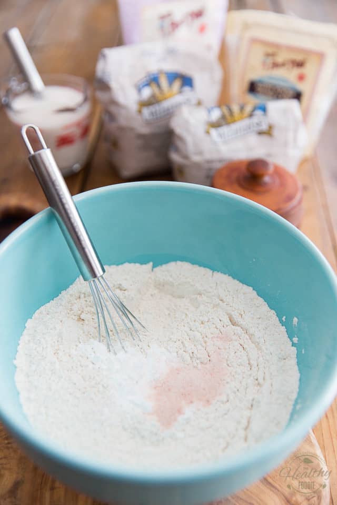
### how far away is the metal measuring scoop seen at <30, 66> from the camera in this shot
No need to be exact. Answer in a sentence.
Looking through the camera, the metal measuring scoop seen at <30, 66> is about 32 inches away.

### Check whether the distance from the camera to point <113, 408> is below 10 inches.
no

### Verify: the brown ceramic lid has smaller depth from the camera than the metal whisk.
no

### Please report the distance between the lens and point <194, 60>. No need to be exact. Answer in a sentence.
Seen from the camera, point <194, 60> lies at a depth of 33 inches.

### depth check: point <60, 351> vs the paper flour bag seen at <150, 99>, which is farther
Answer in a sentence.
Of point <60, 351> and the paper flour bag seen at <150, 99>, the one sitting further away is the paper flour bag seen at <150, 99>.

